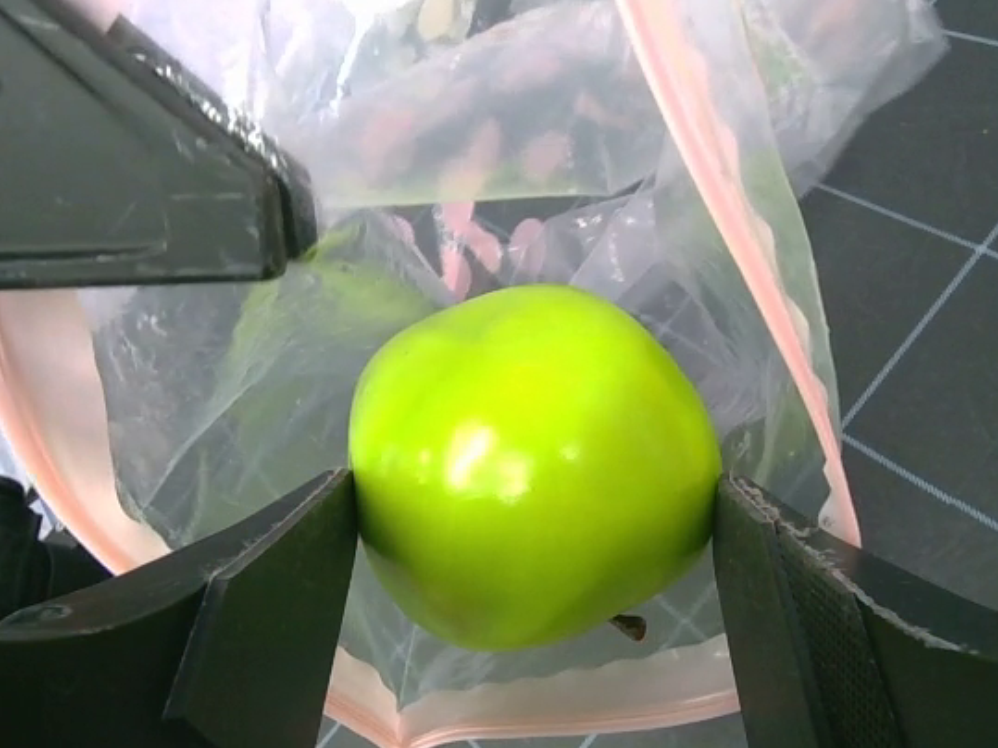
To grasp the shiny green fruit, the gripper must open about 7 cm.
